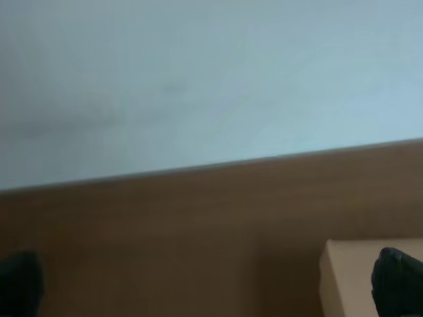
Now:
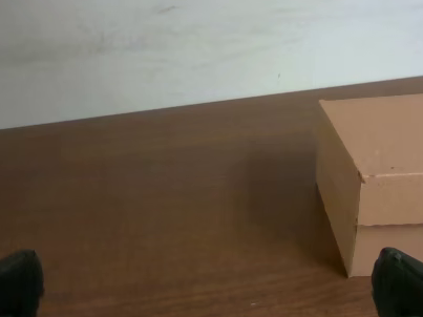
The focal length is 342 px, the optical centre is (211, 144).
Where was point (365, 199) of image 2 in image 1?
out of view
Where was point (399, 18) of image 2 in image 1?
[406, 91]
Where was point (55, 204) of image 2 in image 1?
[81, 304]
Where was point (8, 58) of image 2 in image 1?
[20, 129]
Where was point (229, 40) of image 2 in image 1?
[238, 112]
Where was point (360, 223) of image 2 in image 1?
out of view
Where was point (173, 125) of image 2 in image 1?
[184, 197]
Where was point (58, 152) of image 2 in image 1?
[76, 229]
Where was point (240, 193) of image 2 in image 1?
[252, 302]
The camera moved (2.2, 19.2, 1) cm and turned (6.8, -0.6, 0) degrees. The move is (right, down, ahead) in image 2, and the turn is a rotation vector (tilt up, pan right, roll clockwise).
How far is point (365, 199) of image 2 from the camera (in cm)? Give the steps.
Same point in image 1: out of view, so can't triangulate
Estimated depth ≈ 23.1 cm
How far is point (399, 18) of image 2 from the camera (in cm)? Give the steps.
Same point in image 1: (406, 91)
Lens distortion: small
With the camera's turn undone = (406, 91) rotated by (-6.8, 0.6, 0) degrees = (409, 132)
Disparity in y = 132 - 18 = 114 px
Pixels from centre = 132 - 144 = -12 px
Depth = (focal length × move down - pixels from centre × move ahead) / disparity = (342 × 19.2 - (-12) × 1) / 114 = (6566.4 - (-12)) / 114 = 6578.4 / 114 = 57.7 cm
